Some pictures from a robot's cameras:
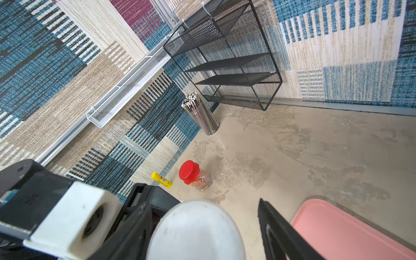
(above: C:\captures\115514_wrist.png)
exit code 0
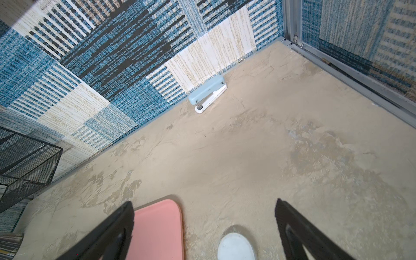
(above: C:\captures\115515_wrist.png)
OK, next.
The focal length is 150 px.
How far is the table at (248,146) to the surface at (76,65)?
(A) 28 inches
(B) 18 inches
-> B
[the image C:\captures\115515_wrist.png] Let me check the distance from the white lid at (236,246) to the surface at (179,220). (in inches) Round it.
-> 4 inches.
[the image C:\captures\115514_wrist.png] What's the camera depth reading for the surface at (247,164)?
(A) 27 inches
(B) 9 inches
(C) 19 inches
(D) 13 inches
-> C
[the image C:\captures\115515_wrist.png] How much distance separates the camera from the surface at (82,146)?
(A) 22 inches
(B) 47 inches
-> A
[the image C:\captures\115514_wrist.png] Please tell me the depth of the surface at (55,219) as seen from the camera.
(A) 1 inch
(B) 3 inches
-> B
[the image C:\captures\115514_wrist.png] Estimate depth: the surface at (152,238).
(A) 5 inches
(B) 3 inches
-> B
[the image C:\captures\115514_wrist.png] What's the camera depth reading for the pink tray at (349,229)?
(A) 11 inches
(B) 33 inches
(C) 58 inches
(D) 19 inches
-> A
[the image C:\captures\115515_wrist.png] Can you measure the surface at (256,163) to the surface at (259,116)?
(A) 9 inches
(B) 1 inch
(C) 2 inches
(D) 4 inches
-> D
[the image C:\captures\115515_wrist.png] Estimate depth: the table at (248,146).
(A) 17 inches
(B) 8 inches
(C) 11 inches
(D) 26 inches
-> C
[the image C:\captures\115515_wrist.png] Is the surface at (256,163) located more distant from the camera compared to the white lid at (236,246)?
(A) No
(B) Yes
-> B
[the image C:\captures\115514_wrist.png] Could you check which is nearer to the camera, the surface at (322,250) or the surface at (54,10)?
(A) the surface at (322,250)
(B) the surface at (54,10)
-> A
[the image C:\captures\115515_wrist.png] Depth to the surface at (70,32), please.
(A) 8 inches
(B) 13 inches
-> B
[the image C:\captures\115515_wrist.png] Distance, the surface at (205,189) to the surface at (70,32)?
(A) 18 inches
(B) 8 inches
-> A
